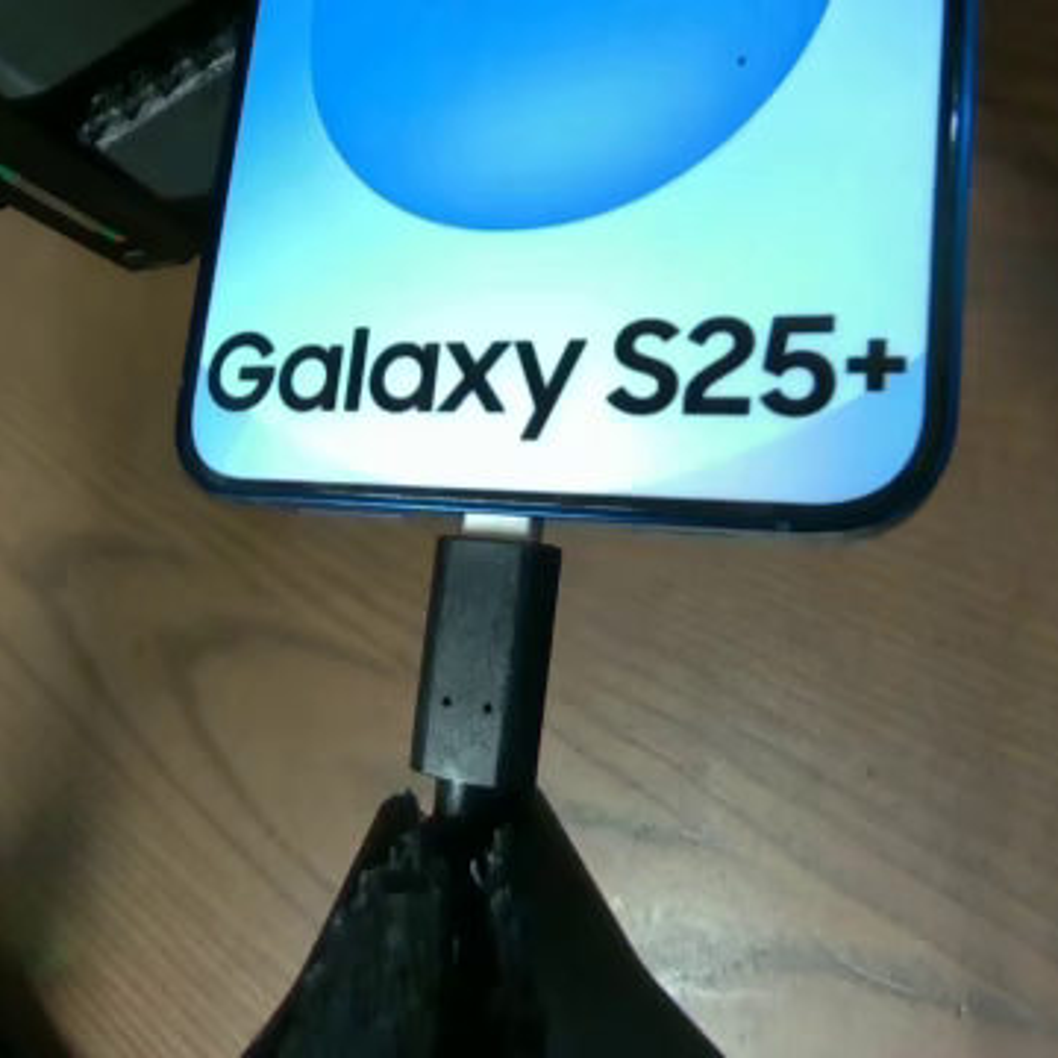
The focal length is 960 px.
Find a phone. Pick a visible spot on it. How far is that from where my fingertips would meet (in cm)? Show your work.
Where the fingertips would meet: at (432, 875), depth ≈ 9.5 cm
Phone: at (577, 289), depth ≈ 8.6 cm
Ahead = object depth − fingertip depth = 8.6 − 9.5 = -0.9 cm
Right of the fingertips ≈ 1.3 cm
Down from the fingertips ≈ -5.6 cm
Straight-line distance = √(ahead² + right² + down²) = √((-0.9)² + 1.3² + (-5.6)²) = 5.8 cm
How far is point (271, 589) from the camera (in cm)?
34.5
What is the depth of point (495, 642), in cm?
8.7
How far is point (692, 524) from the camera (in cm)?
7.9
